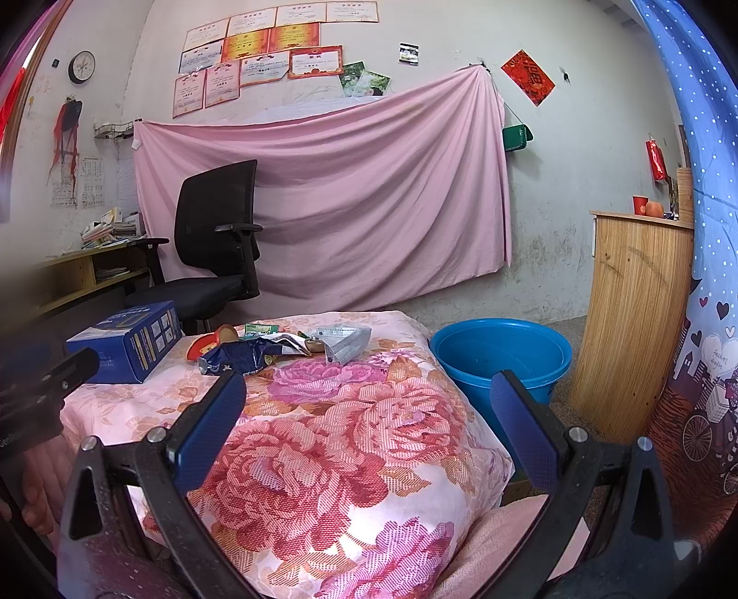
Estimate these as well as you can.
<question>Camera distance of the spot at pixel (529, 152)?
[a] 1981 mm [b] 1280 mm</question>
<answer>b</answer>
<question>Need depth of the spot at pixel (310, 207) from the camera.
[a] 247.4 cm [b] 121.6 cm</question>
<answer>b</answer>
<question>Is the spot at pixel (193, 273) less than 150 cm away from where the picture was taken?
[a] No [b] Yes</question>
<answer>b</answer>
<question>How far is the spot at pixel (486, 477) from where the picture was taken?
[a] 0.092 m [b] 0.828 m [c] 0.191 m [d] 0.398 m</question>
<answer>c</answer>
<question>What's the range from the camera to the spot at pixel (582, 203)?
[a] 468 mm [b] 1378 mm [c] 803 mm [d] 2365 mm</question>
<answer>b</answer>
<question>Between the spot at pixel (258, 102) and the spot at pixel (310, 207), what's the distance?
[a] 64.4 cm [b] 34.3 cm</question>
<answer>a</answer>
